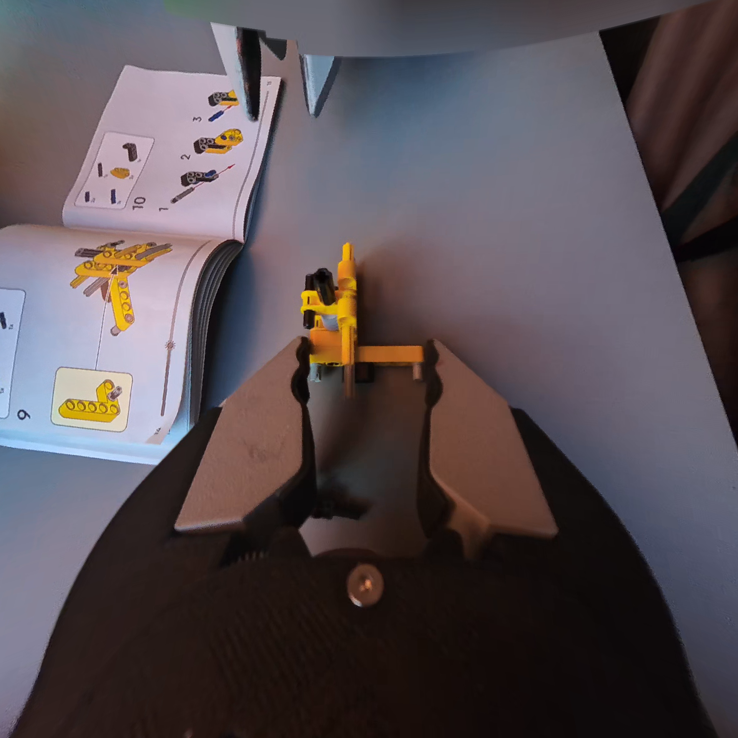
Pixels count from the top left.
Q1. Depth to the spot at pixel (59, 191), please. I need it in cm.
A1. 17.9cm

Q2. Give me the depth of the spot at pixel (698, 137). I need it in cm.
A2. 17.1cm

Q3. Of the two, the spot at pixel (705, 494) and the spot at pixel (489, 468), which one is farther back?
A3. the spot at pixel (705, 494)

